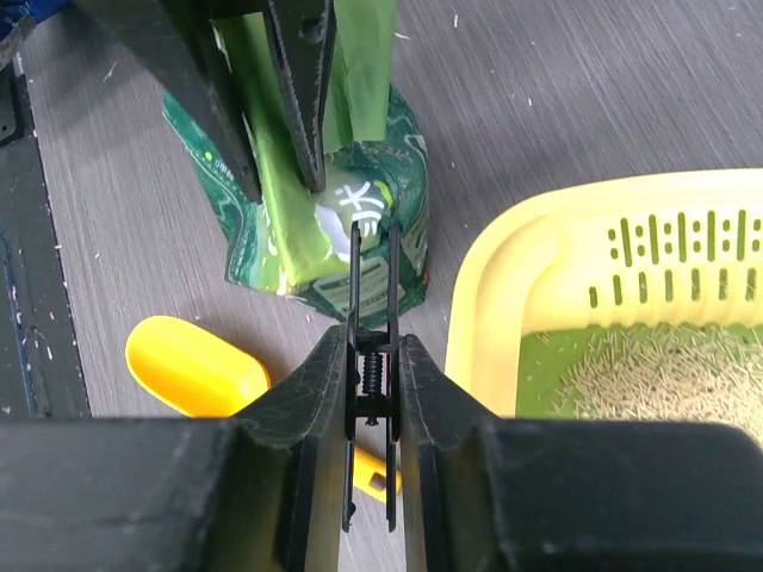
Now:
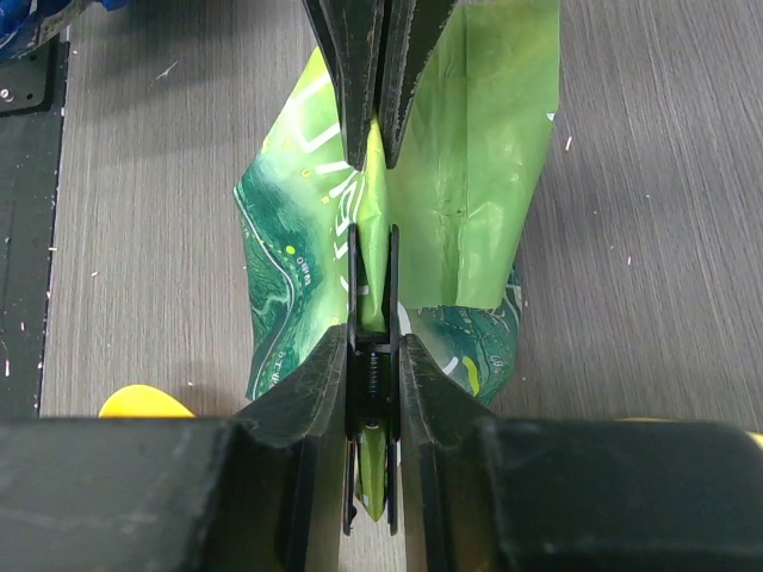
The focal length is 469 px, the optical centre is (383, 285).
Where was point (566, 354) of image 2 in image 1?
[496, 194]
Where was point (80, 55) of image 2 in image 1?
[36, 82]
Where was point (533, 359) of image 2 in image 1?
[469, 206]
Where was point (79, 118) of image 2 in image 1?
[50, 134]
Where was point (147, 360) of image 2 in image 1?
[158, 310]
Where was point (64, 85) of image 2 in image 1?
[30, 111]
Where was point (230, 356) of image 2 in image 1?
[223, 285]
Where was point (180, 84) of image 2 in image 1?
[124, 79]
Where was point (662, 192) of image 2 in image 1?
[543, 35]
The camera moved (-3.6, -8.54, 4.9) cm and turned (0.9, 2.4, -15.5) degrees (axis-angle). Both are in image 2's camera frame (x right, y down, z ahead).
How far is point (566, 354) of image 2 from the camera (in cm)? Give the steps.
In image 1: (496, 194)
Lens distortion: small
With the camera's turn undone = (496, 194) rotated by (-0.9, -2.4, 15.5) degrees = (494, 233)
Parallax in y = 233 - 354 = -121 px
Pixels from centre = 233 - 285 = -52 px
Depth = (focal length × move down - pixels from centre × move ahead) / parallax = (469 × (-8.54) - (-52) × 4.9) / (-121) = (-4005.26 - (-254.8)) / (-121) = -3750.46 / (-121) = 31.0 cm
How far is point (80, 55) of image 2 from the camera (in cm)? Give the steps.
In image 1: (36, 82)
Lens distortion: small
With the camera's turn undone = (36, 82) rotated by (-0.9, -2.4, 15.5) degrees = (76, -5)
Parallax in y = -5 - 55 = -60 px
Pixels from centre = -5 - 285 = -290 px
Depth = (focal length × move down - pixels from centre × move ahead) / parallax = (469 × (-8.54) - (-290) × 4.9) / (-60) = (-4005.26 - (-1421)) / (-60) = -2584.26 / (-60) = 43.1 cm
